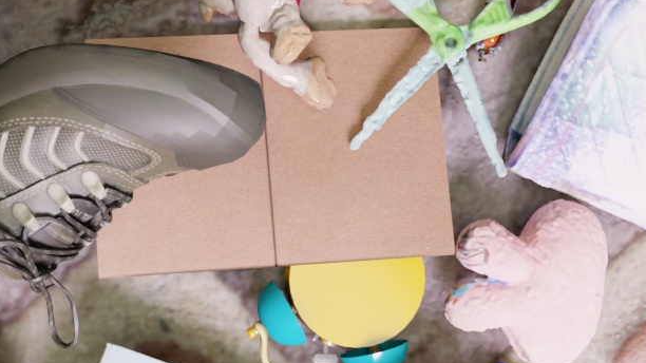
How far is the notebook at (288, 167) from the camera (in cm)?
57.8
